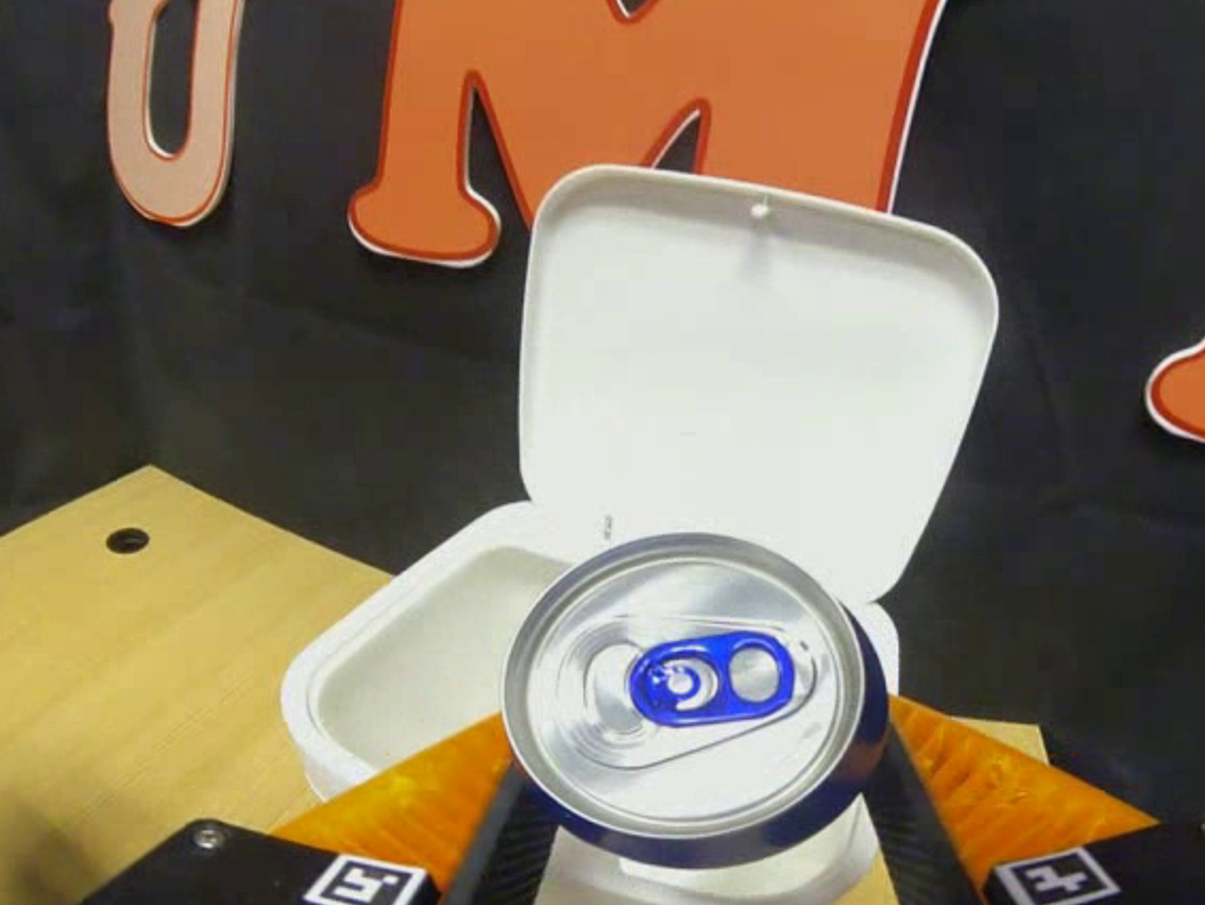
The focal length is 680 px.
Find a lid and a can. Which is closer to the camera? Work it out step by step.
Lid: pixel (756, 320), depth ~ 26.7 cm
Can: pixel (690, 703), depth ~ 10.5 cm
Comparison: 10.5 < 26.7
Closer: can
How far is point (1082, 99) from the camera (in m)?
0.265
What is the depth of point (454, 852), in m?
0.076
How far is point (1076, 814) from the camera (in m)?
0.076
